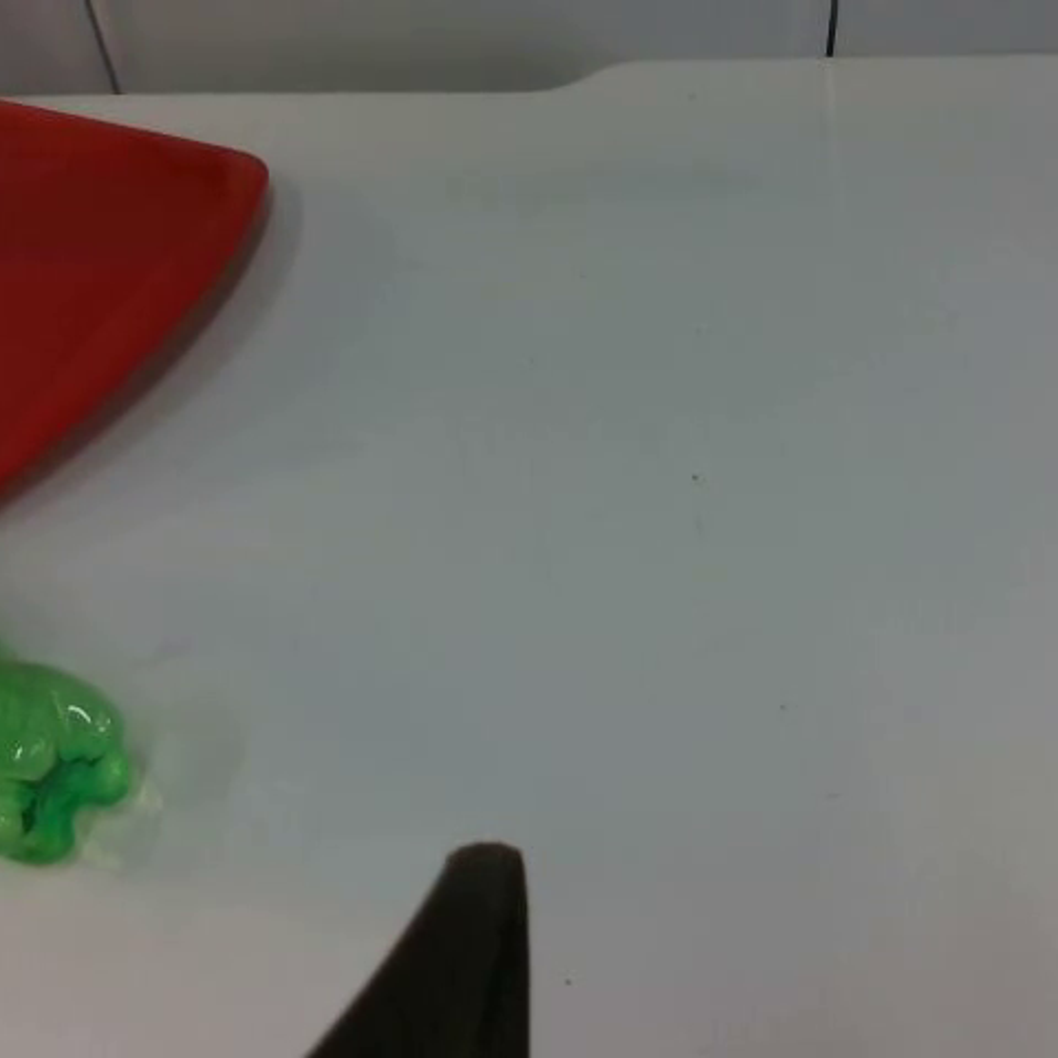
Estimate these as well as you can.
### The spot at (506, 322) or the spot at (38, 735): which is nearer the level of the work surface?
It's the spot at (506, 322).

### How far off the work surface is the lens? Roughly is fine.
The camera is at 15 in.

